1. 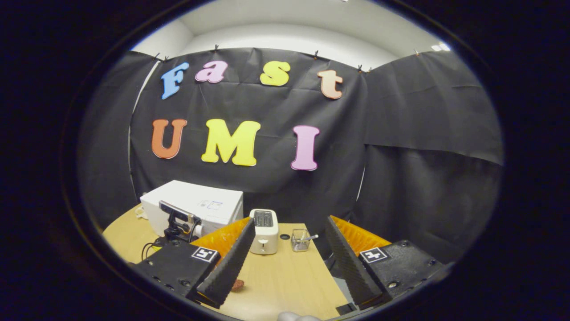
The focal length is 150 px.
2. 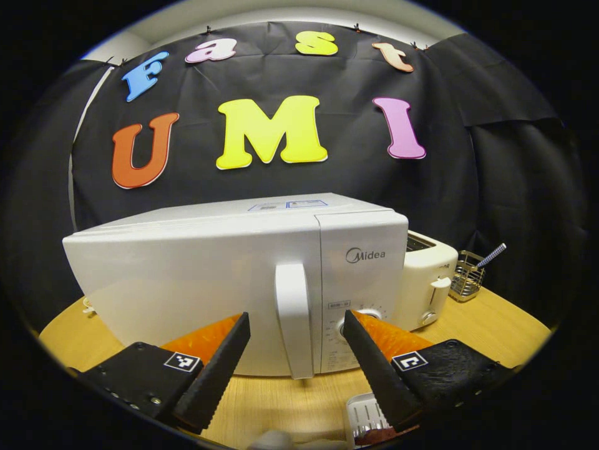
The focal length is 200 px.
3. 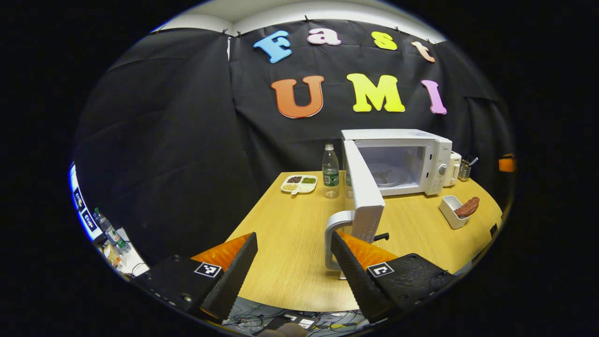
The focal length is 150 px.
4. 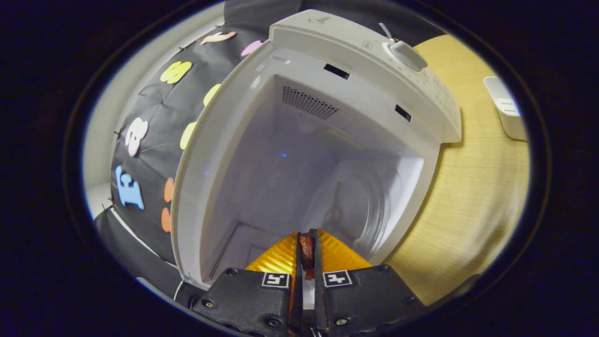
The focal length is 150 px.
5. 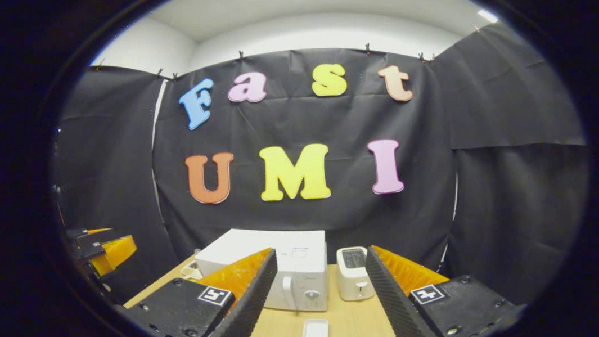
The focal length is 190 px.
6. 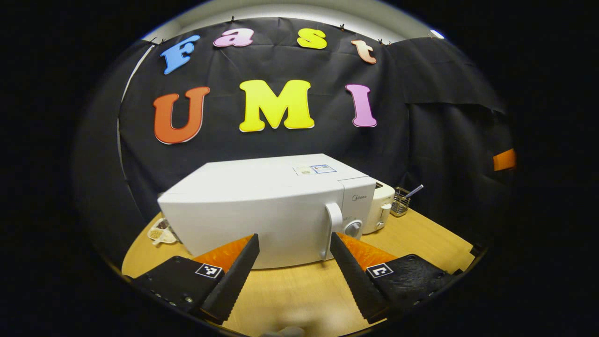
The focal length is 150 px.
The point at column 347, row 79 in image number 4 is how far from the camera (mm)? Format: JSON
{"result_mm": 97}
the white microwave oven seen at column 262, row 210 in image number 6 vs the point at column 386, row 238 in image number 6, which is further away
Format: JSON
{"result": "point at column 386, row 238 in image number 6"}
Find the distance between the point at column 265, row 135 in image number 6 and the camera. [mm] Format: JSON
{"result_mm": 616}
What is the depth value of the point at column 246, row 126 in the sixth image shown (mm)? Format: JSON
{"result_mm": 581}
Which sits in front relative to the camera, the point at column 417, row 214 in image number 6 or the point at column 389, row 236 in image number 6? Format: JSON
{"result": "point at column 389, row 236 in image number 6"}
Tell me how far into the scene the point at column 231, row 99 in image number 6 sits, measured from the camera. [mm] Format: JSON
{"result_mm": 531}
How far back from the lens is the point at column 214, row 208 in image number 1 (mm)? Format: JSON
{"result_mm": 432}
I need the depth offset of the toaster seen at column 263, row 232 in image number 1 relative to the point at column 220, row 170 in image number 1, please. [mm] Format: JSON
{"result_mm": -355}
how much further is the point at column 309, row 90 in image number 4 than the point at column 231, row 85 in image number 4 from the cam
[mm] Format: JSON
{"result_mm": 20}
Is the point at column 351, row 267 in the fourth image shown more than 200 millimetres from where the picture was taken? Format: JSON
{"result": false}
